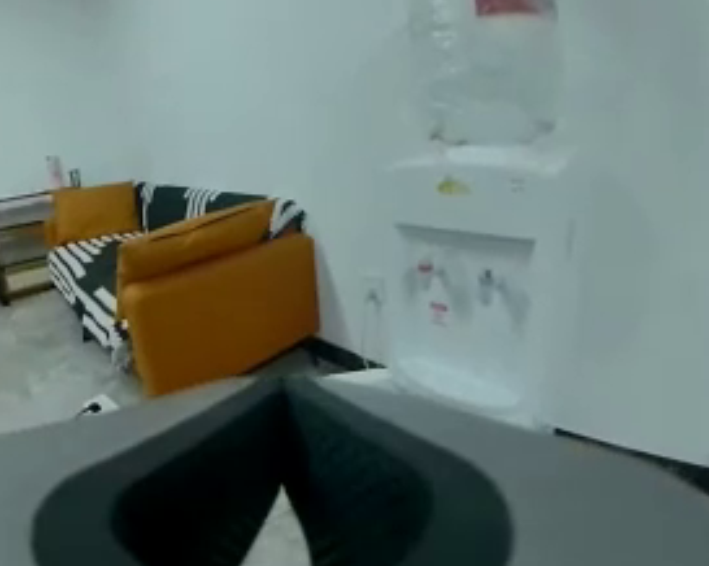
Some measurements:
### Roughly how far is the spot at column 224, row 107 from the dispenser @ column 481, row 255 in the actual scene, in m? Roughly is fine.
Roughly 1.31m.

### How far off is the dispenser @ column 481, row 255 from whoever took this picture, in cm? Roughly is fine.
Approximately 63cm.

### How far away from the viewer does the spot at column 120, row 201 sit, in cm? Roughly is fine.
Approximately 212cm.

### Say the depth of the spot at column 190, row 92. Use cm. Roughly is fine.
I'd estimate 158cm.

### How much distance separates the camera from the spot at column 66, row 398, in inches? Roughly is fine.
Somewhere near 51in.

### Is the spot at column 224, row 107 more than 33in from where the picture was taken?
yes

